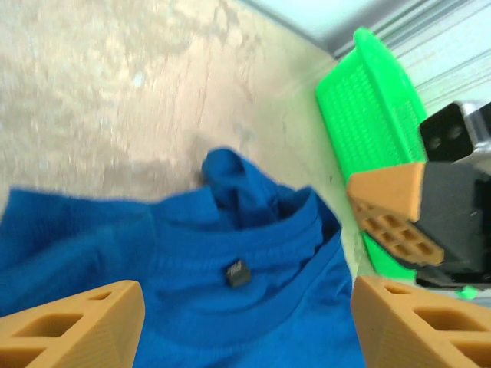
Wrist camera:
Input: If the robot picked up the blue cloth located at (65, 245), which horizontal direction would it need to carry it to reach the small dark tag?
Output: Right
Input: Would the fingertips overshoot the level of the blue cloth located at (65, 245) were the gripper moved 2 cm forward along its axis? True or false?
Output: False
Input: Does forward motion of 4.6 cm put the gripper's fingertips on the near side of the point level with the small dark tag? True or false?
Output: True
